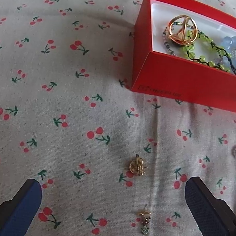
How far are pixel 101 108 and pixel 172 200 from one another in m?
0.097

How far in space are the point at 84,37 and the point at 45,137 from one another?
0.106 meters

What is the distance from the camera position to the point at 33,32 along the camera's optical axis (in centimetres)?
17.7

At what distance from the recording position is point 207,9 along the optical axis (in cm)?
17.2

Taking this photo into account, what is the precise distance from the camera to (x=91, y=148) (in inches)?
6.04

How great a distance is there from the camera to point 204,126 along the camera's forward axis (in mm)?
178

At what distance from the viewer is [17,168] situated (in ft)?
0.445

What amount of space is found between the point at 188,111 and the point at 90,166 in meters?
0.106

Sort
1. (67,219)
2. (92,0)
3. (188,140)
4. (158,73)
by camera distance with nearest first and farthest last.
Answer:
(67,219), (158,73), (188,140), (92,0)

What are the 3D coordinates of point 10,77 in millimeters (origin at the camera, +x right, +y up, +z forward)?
(-99, 38, 159)

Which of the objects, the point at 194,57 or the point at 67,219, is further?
the point at 194,57

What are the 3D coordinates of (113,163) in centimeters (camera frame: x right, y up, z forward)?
(-0.4, -3.6, 15.2)

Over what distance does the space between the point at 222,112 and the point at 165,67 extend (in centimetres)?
9.5

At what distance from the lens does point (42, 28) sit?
18.1 centimetres

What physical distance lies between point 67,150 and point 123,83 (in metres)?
0.077

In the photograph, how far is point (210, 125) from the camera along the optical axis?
18.0 centimetres

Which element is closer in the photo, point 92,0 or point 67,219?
point 67,219

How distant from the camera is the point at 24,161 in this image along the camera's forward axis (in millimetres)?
139

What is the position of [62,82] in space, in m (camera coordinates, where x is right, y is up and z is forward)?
(-0.049, 0.032, 0.165)

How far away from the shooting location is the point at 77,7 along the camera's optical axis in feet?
0.653

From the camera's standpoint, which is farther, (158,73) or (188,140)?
(188,140)

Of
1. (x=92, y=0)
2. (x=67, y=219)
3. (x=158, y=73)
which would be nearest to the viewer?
(x=67, y=219)

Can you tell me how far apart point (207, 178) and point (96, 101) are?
0.122 m
